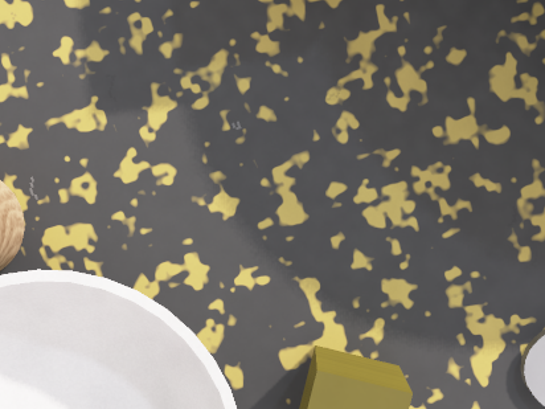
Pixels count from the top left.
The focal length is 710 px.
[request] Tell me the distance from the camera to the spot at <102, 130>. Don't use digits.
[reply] twenty-one centimetres
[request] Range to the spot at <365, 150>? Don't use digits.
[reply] twenty-one centimetres
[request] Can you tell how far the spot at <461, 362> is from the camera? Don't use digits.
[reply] twenty-one centimetres
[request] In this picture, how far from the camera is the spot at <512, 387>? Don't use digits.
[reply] twenty-one centimetres
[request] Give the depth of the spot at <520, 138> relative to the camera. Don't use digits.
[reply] twenty-one centimetres
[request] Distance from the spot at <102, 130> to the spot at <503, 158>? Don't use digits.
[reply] twelve centimetres
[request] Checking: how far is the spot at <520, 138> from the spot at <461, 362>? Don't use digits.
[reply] seven centimetres
